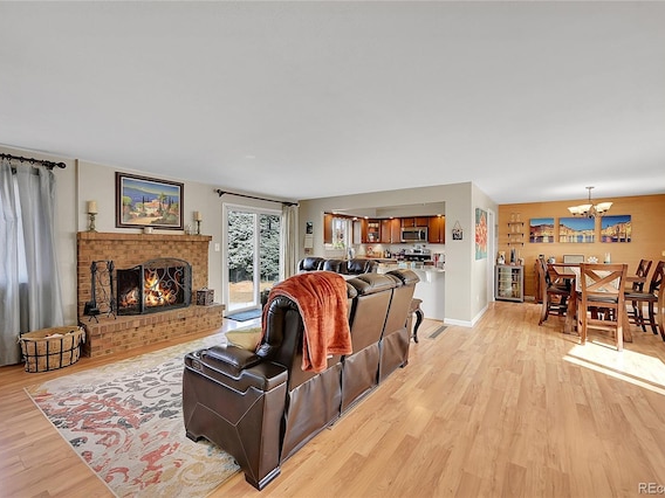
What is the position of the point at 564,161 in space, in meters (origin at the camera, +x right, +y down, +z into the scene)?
(2.90, -1.09, 3.79)

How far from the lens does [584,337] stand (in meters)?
4.25

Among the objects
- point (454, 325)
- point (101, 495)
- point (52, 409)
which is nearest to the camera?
point (101, 495)

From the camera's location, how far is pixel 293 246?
23.9 ft

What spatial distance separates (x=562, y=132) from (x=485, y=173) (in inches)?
64.2

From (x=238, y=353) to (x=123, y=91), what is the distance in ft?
6.52

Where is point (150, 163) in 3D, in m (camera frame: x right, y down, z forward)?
(-2.40, -1.14, 4.15)

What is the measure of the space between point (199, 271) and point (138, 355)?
5.73 ft

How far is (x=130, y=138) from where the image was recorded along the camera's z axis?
126 inches

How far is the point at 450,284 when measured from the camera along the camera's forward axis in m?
5.27

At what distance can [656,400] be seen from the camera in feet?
8.78

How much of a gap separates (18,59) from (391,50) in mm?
2156

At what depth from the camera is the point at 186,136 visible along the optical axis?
3.11 m

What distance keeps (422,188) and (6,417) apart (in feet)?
18.9

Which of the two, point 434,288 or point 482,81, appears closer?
point 482,81

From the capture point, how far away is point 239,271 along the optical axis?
20.6 ft

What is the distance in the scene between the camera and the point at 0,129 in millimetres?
2963

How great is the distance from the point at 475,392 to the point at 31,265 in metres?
4.92

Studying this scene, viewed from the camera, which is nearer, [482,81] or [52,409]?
[482,81]

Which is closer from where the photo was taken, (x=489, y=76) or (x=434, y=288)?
(x=489, y=76)

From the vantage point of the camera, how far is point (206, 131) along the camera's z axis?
2975mm

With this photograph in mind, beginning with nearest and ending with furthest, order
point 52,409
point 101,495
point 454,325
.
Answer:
point 101,495
point 52,409
point 454,325

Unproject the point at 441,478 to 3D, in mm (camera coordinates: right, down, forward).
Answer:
(647, 1357, 1809)
